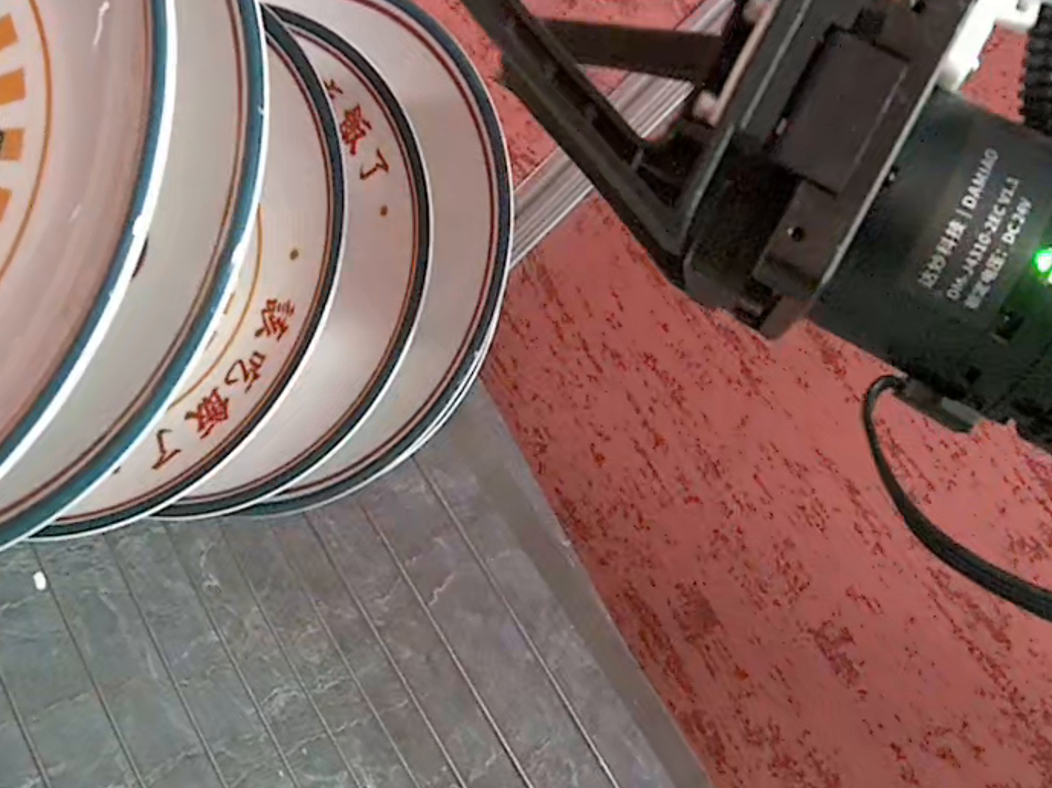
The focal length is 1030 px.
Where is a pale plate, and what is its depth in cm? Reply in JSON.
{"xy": [281, 283], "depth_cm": 31.5}
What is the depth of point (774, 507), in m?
0.756
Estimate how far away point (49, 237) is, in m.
0.224
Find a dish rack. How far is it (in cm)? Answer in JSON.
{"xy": [292, 785], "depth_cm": 39.2}
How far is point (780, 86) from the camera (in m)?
0.197
